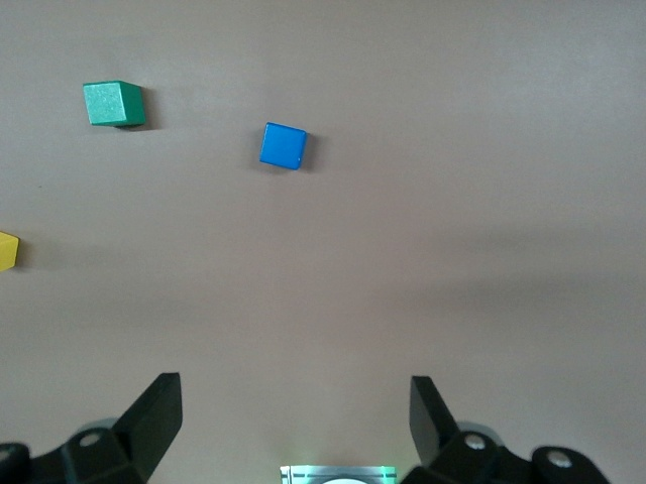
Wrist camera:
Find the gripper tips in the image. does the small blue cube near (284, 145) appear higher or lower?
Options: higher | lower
higher
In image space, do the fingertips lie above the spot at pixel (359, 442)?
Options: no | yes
yes
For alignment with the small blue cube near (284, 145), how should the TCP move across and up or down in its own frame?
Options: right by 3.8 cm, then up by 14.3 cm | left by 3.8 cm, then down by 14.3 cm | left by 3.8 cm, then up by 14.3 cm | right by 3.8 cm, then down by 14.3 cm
left by 3.8 cm, then up by 14.3 cm
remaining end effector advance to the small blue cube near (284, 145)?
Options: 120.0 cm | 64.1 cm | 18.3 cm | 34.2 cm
34.2 cm
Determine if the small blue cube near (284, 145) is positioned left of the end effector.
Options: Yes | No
Yes
